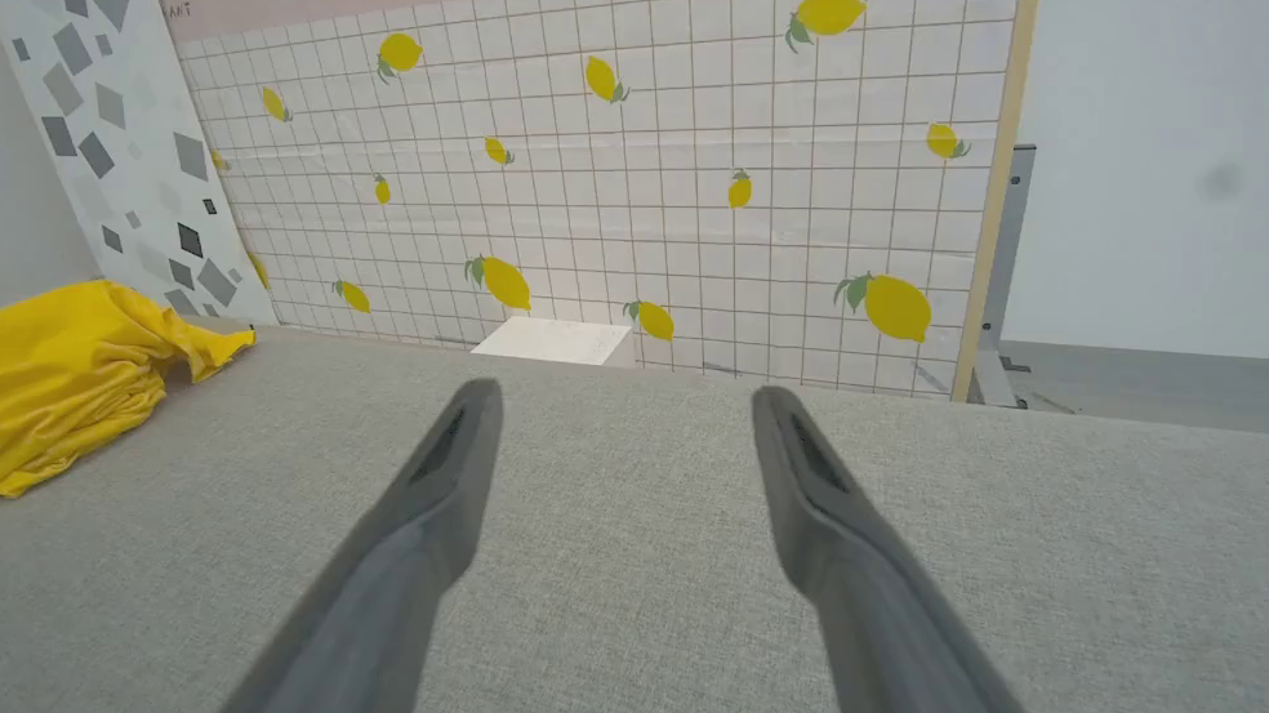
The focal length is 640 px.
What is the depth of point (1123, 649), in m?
0.21
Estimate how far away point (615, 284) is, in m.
0.95
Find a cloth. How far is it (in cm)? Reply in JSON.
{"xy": [27, 384], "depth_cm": 36.8}
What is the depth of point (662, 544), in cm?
27.3
